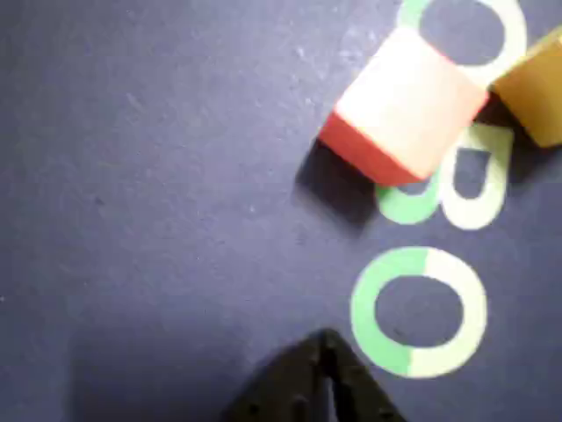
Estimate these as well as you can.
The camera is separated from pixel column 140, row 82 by 3.3 inches.
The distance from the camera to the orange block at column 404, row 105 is 2.5 inches.
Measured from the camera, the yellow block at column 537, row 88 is 2.9 inches away.
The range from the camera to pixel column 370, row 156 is 2.8 inches.
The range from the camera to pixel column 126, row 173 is 3.3 inches.
